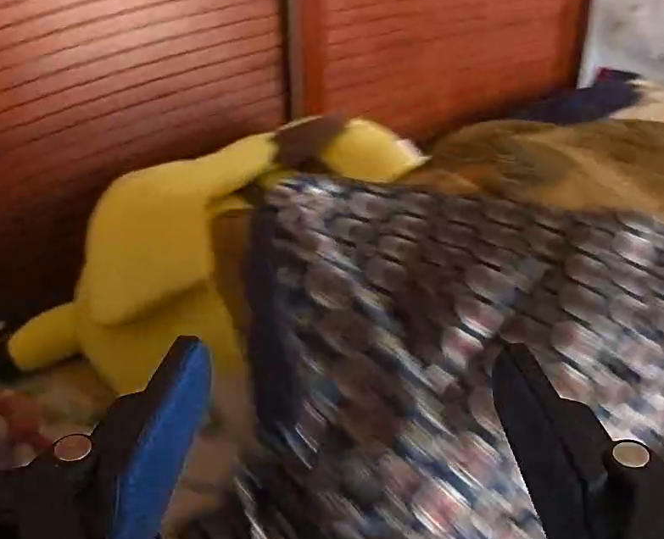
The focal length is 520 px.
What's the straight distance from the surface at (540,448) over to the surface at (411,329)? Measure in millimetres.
roughly 116 mm
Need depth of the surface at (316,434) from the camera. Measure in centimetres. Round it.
Its depth is about 18 cm.
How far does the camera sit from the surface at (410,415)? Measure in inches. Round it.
About 7 in.
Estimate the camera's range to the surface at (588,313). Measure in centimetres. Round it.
20 cm, roughly.
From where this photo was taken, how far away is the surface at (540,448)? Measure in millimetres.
About 83 mm.
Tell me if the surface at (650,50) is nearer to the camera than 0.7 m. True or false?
false
